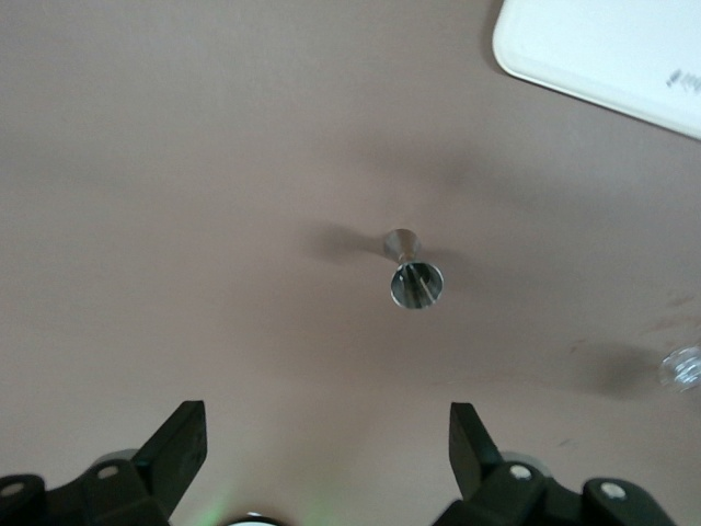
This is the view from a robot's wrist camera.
State how much farther from the camera the point at [434, 436] is than the point at [679, 140]. Use millimeters.
Answer:
142 millimetres.
depth from camera for the point at [359, 336]
Use millimeters.
Answer:
530 millimetres.
Roughly how far is the jigger located at [414, 275] from the point at [241, 43] in the actual scene in millimeters?
Answer:
277 millimetres.
Please determine how far apart the point at [434, 436] and the point at [287, 118] are. Use millimeters.
Answer:
458 millimetres.
The point at [25, 354] and the jigger located at [414, 275]: which one is nearer to the camera?
Answer:
The jigger located at [414, 275].
How far into the scene is the point at [241, 43], counting from the camera in millimeters?
Answer:
405 millimetres.
What's the depth of the point at [287, 118] in this frame in millimeters?
Answer:
432 millimetres.
